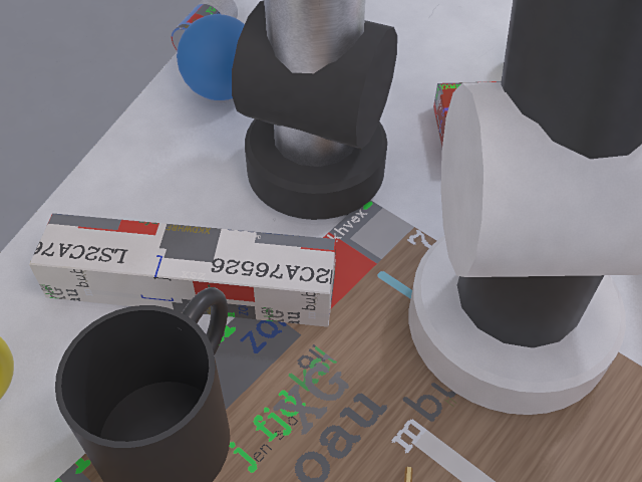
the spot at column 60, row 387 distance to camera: 33.4 centimeters
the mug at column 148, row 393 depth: 41.7 centimeters
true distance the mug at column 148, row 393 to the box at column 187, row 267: 7.7 centimeters
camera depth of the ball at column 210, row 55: 53.7 centimeters
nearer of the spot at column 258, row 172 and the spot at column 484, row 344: the spot at column 484, row 344
